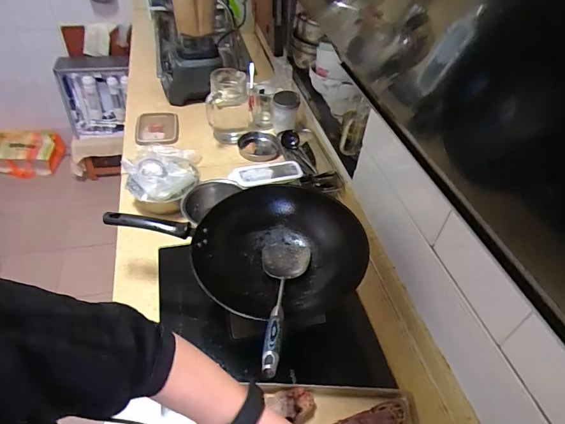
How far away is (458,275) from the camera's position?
0.662m

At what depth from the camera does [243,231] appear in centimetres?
80.1

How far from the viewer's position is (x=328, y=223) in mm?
784

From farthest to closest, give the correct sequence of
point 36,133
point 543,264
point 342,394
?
point 36,133 → point 543,264 → point 342,394

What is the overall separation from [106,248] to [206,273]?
1544 millimetres

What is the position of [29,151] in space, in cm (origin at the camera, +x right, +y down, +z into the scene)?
(-131.7, -31.6, 203.2)

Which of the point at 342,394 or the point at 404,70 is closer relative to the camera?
the point at 342,394

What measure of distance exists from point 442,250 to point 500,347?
0.176 metres

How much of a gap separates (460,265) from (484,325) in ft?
0.330

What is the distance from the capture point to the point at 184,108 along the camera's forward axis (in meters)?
1.300

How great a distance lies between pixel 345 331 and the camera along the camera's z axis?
2.527ft

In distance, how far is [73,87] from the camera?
183.3cm

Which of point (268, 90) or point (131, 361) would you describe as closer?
point (131, 361)

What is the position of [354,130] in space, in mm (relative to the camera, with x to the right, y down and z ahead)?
(193, -219, 1051)

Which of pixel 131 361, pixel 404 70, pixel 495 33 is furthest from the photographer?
pixel 404 70

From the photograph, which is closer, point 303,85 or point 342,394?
point 342,394

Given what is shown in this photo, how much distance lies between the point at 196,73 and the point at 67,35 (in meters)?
1.042

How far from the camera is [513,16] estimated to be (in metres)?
0.730

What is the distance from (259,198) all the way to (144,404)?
49.6cm

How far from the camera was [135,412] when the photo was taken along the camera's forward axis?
0.803m

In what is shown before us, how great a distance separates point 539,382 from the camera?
0.525m

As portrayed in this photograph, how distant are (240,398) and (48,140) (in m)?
2.123

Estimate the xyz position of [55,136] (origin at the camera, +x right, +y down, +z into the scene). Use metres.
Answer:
(-1.248, -0.411, 2.147)
